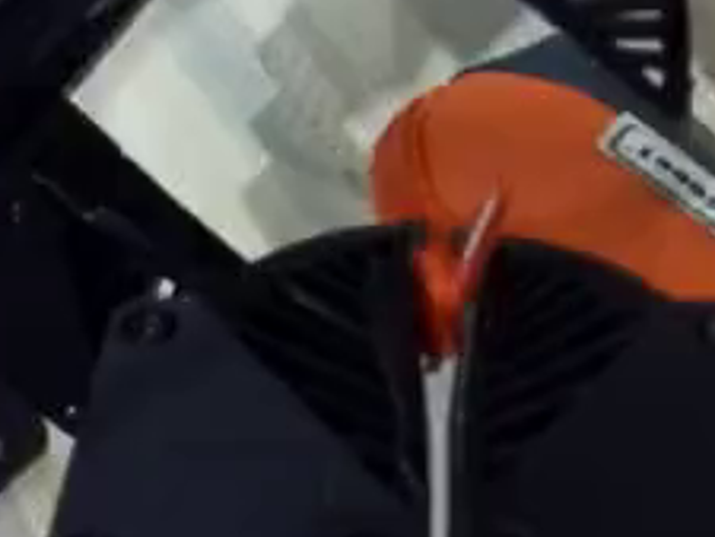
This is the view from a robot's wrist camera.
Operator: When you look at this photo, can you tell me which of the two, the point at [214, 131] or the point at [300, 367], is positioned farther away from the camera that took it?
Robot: The point at [214, 131]
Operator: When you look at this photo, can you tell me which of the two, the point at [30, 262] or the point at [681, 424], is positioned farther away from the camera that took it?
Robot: The point at [30, 262]
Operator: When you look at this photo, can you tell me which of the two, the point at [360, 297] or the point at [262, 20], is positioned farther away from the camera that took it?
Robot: The point at [262, 20]
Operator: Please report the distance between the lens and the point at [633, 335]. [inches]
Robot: 5.7 inches
